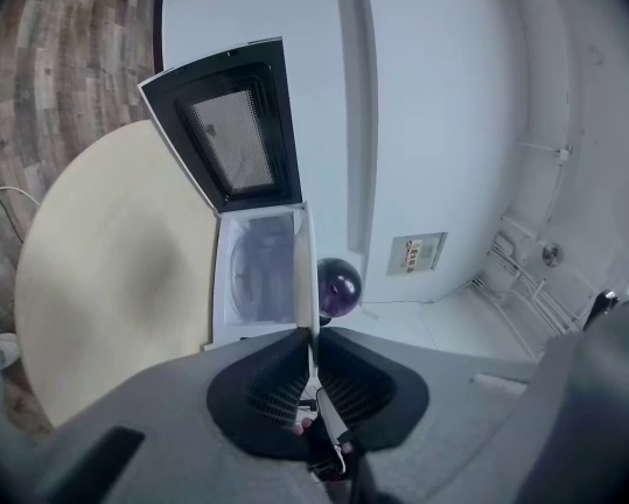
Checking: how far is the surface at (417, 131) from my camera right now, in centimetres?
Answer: 88.4
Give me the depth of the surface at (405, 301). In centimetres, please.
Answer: 189.3
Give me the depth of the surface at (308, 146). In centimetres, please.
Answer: 106.0
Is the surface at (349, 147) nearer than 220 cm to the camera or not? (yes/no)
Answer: Yes
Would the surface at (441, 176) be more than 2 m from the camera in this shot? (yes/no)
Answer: No
